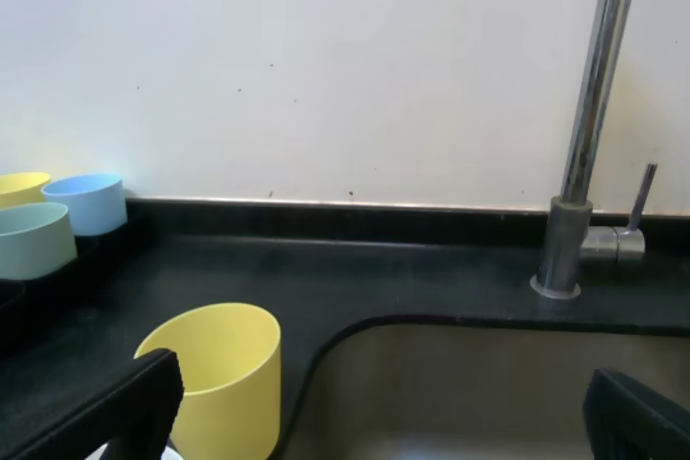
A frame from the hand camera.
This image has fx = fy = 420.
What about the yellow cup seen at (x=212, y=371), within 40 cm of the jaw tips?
Yes.
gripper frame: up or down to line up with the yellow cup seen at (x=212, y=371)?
Down.
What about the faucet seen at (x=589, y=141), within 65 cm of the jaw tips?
Yes.
